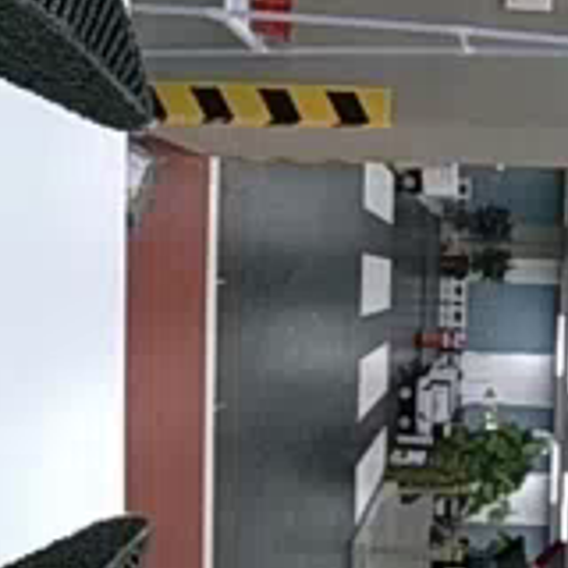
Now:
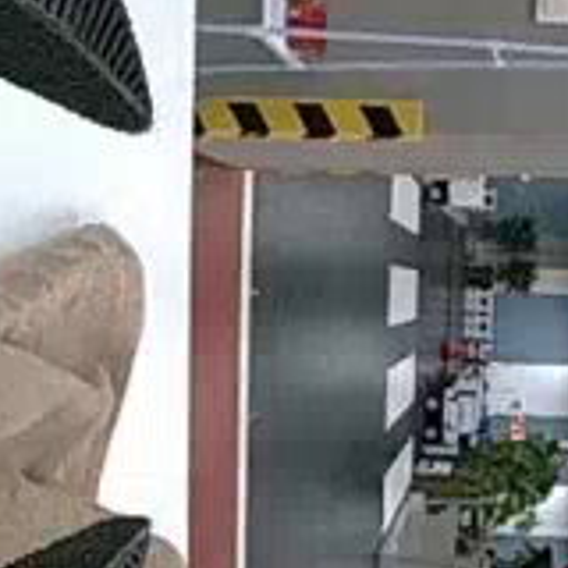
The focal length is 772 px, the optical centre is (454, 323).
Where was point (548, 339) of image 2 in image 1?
[523, 328]
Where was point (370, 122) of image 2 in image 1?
[337, 108]
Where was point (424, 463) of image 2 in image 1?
[397, 452]
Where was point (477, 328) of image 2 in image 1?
[451, 317]
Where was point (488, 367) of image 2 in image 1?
[462, 356]
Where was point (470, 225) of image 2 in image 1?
[445, 214]
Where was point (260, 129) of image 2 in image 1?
[224, 115]
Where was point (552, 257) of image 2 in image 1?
[526, 246]
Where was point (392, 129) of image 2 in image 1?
[358, 116]
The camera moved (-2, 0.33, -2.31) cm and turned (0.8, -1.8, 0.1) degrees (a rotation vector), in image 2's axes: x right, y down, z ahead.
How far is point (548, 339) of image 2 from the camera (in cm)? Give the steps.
Match in image 1: (523, 328)
Lens distortion: small
Corrected for the turn = (523, 328) rotated by (-0.8, 1.8, -0.1) degrees = (548, 339)
Shift in x = 548 - 548 = 0 px, too small to triangulate
Depth ≈ 1029.7 cm
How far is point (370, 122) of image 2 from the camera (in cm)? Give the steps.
Match in image 1: (337, 108)
Lens distortion: small
Corrected for the turn = (337, 108) rotated by (-0.8, 1.8, -0.1) degrees = (362, 121)
Shift in x = 362 - 370 = -8 px, too small to triangulate
Depth ≈ 213.8 cm
